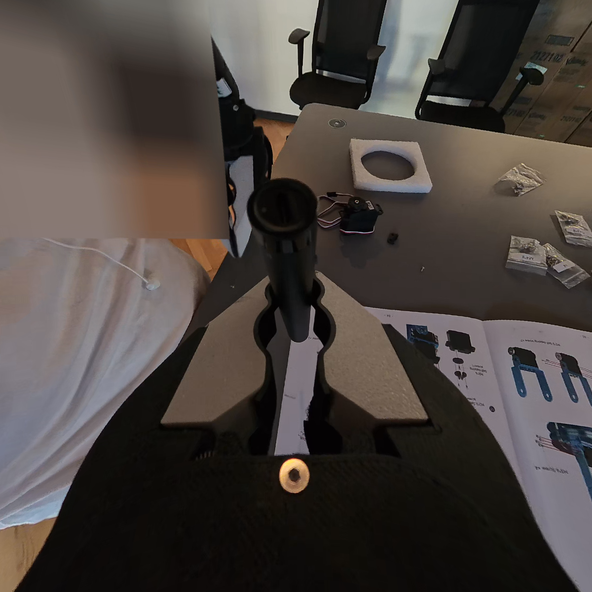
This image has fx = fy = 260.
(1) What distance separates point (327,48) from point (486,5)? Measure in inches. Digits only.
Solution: 38.6
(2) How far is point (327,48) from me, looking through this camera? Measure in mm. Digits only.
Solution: 1902
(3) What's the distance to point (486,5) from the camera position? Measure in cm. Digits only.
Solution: 153.1
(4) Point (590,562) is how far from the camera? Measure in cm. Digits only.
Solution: 18.0
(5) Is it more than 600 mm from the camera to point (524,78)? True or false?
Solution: True
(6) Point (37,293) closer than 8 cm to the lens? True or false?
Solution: False
